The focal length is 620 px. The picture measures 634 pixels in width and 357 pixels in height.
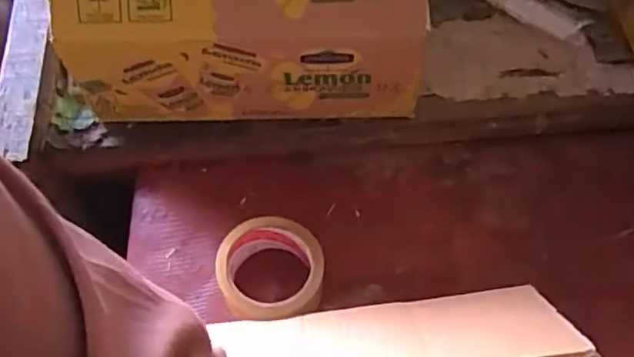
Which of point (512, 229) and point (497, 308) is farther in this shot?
point (512, 229)

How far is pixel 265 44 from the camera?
0.55 meters

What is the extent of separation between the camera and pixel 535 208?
25.39 inches

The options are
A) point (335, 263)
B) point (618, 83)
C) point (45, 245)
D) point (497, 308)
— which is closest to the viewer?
point (45, 245)

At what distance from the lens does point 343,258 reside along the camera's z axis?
0.61 metres

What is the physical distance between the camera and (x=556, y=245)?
62.9 centimetres

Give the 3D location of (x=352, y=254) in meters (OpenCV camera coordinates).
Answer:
(0.036, 0.076, 0.619)

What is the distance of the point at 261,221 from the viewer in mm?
579

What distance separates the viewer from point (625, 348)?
565 millimetres

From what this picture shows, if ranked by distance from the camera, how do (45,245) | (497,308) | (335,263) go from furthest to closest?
(335,263), (497,308), (45,245)

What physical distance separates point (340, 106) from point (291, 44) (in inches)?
4.14

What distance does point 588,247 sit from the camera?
24.82 inches

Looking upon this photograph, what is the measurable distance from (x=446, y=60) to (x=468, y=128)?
0.272 feet

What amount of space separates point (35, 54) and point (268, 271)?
13.15 inches

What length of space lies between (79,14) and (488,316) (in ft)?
1.43

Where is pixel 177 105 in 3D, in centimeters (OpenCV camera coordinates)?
(-14.2, -7.5, 62.5)

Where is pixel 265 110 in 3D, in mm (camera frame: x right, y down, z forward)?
(-54, -71, 638)

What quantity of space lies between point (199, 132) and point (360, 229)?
19.9cm

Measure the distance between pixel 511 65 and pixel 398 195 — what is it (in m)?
0.20

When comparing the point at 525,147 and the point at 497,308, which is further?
the point at 525,147

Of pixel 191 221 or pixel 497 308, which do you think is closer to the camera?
pixel 497 308

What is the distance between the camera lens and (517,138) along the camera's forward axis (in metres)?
0.67

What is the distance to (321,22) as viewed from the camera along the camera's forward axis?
1.763 feet
